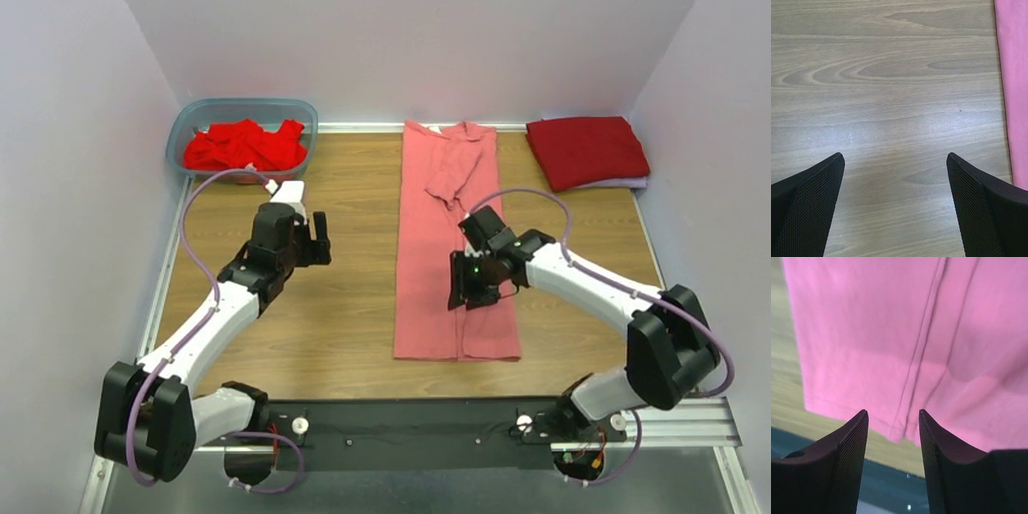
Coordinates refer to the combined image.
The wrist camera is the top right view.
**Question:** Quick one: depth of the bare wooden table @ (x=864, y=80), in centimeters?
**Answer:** That's 27.5 cm.

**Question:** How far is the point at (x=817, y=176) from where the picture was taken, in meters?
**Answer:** Approximately 0.106 m.

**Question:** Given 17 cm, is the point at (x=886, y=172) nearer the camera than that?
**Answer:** no

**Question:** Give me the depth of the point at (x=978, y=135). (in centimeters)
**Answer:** It's 28.6 cm away.

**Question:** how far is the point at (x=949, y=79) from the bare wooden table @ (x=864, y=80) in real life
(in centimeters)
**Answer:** It comes to 11.6 cm.

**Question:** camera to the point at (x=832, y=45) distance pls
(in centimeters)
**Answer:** About 27.5 cm from the camera.

